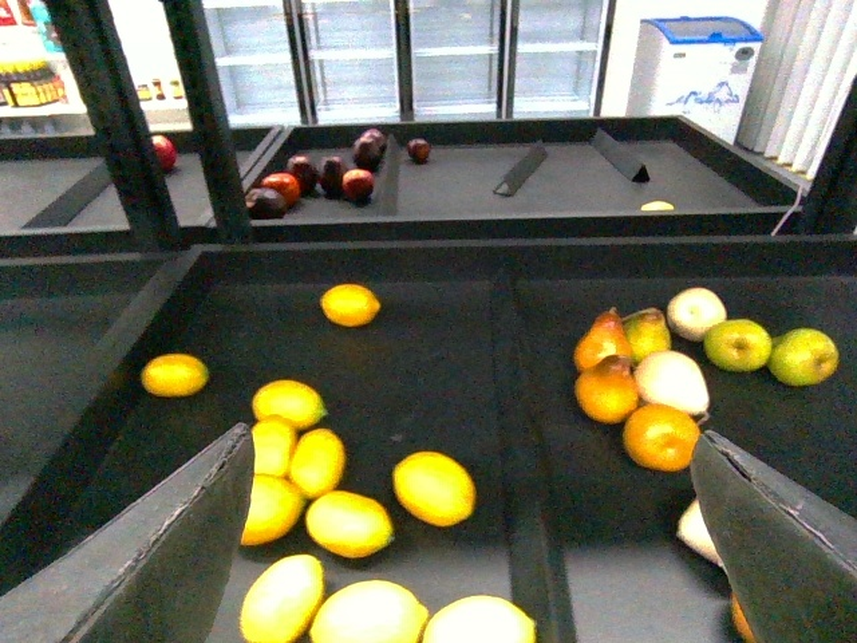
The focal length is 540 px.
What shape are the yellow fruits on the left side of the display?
Oval, like an egg
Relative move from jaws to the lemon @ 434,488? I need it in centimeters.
To land the fingertips on the lemon @ 434,488, translate the gripper 0.4 cm to the left, 31.8 cm down and 28.9 cm forward.
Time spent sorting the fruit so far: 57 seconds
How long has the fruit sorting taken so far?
57 seconds
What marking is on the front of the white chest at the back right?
It has a blue picture that looks like snowy mountains.
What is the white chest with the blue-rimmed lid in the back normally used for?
Keeping food frozen or cold
